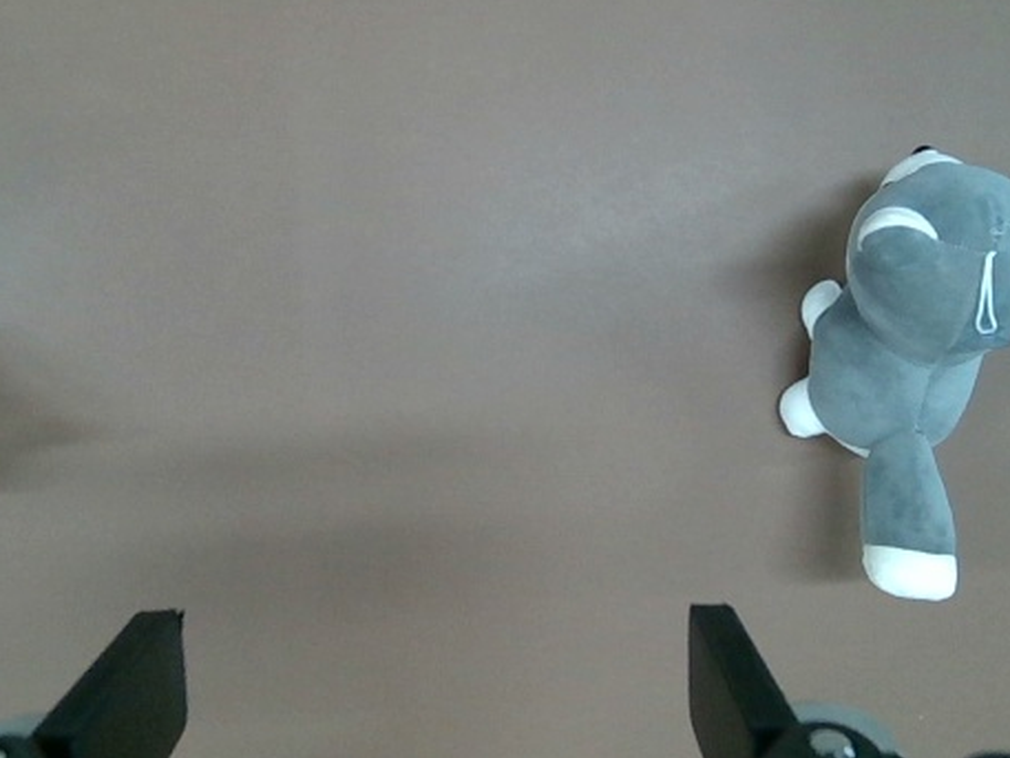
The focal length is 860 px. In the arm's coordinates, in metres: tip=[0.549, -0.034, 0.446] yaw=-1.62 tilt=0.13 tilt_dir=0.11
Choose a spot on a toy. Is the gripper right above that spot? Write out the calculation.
Toy: at (958, 257)
Going straight down, the gripper lands at: (486, 398)
Offset right in the picture ~ 0.263 m
Offset up in the picture ~ 0.089 m
Picture right, in the arm's axes = (cos(yaw), sin(yaw)) = (cos(-1.62), sin(-1.62)) = (-0.049, -0.999)
Picture up, in the arm's axes = (-sin(yaw), cos(yaw)) = (0.999, -0.049)
Move = offset right * picture right + offset up * picture up = 0.263 * (-0.049, -0.999) + 0.089 * (0.999, -0.049) = (0.076, -0.267) m
Target = tip + move = (0.549, -0.034) + (0.076, -0.267) = (0.625, -0.301) m
Distance to move = sqrt(0.076**2 + (-0.267)**2) = 0.278 m
Lined up (within 0.02 m)? 0.278 >= 0.02, so no
